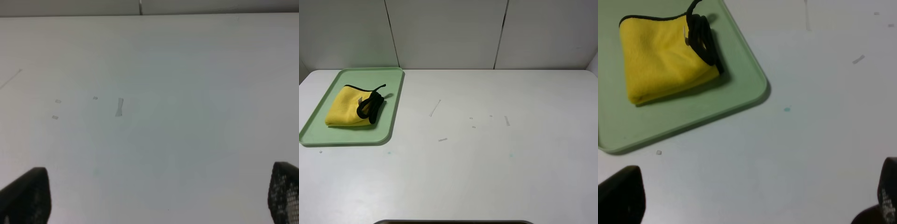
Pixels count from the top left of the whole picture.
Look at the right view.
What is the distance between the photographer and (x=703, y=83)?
459mm

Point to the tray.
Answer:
(737, 70)

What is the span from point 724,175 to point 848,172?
16.1cm

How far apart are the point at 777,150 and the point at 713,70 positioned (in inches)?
6.10

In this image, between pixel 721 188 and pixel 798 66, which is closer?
pixel 721 188

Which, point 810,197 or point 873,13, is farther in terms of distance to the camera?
point 873,13

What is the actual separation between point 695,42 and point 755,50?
0.11 m

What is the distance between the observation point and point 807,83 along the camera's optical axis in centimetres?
44.6

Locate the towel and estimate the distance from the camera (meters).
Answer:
(663, 58), 0.441 meters

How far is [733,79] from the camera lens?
0.46 meters

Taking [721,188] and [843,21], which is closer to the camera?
[721,188]

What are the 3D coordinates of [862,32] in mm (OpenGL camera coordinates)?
(198, 135, -493)

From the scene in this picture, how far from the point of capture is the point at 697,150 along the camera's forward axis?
40.0 centimetres

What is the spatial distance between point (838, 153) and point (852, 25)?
245mm

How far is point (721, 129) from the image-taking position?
0.41 meters

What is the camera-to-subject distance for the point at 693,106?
43.8 cm

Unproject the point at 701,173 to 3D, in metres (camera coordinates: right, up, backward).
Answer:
(-0.061, -0.085, -0.381)

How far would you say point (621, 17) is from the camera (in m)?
0.56

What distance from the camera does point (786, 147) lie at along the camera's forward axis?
0.39 metres
